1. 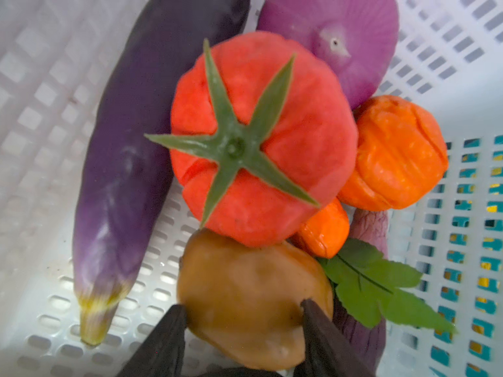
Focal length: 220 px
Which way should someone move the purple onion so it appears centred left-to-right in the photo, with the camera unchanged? Left.
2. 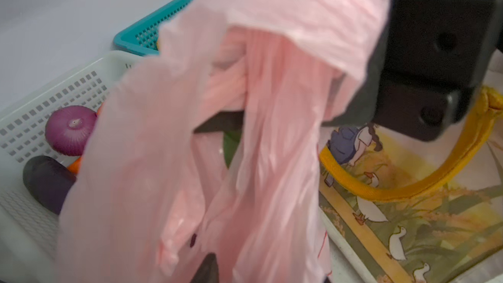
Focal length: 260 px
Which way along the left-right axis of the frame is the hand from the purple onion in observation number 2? Right.
